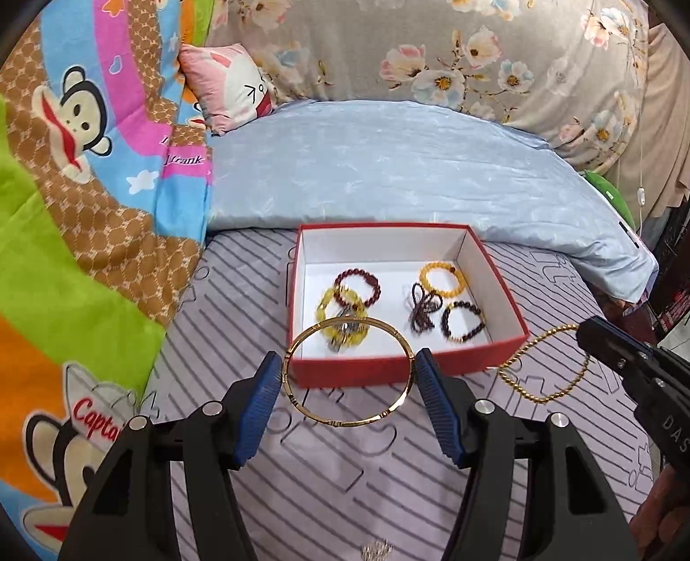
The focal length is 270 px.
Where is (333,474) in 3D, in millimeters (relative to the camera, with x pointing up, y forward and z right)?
(-170, 195, -11)

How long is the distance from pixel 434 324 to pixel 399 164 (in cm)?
37.9

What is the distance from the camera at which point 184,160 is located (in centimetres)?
44.9

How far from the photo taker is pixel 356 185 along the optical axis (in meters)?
0.462

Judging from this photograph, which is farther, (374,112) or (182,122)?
(374,112)

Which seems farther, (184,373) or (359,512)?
(184,373)

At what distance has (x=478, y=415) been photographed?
6.8 centimetres

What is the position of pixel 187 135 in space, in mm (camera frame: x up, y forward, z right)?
(349, 506, -379)

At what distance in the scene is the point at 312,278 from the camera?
0.356 m

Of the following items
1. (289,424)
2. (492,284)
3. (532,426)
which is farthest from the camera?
(492,284)

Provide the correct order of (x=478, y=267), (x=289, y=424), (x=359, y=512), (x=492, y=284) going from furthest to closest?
(x=478, y=267), (x=492, y=284), (x=289, y=424), (x=359, y=512)

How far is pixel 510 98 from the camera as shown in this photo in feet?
2.650

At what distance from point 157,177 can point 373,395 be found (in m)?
0.466

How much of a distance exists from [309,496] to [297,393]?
0.104 meters

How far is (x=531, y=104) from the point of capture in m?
0.783

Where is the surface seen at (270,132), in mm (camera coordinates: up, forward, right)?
(425, 681, -215)

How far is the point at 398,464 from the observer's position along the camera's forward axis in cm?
20.2

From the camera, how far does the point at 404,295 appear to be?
1.110 feet

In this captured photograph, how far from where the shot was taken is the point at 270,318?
1.011 ft

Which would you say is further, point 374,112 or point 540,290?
point 374,112

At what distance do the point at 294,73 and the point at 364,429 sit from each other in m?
1.147

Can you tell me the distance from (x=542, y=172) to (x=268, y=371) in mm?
963

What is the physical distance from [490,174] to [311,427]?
2.135 feet
